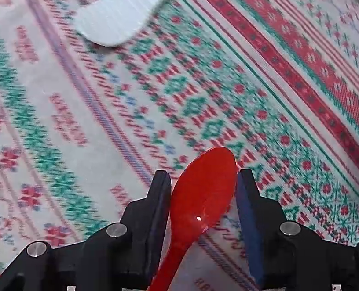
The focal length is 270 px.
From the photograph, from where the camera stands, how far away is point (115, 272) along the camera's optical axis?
0.231 ft

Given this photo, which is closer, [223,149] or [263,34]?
[223,149]

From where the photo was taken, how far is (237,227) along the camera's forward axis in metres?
0.15

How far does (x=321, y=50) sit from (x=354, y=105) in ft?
0.17

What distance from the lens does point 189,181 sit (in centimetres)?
13.2

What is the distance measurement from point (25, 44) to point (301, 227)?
0.666 ft

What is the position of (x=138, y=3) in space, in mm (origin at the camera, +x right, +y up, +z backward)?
(-32, 103, -176)

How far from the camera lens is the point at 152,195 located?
105mm

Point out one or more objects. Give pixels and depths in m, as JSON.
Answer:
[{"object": "patterned tablecloth", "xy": [37, 99], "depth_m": 0.160}, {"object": "red plastic spoon", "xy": [200, 200], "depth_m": 0.127}, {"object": "white rice paddle", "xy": [125, 12], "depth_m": 0.174}]

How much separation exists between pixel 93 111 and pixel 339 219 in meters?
0.18

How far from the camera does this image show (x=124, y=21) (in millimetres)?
172

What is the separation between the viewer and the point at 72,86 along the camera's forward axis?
0.536 ft

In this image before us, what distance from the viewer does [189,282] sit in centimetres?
14.4

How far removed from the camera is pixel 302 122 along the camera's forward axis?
0.17 m

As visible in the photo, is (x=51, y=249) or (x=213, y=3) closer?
(x=51, y=249)

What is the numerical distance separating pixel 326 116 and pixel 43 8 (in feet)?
0.75

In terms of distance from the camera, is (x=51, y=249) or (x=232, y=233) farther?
(x=232, y=233)

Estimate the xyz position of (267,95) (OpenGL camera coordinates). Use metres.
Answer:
(0.059, 0.033, -0.170)
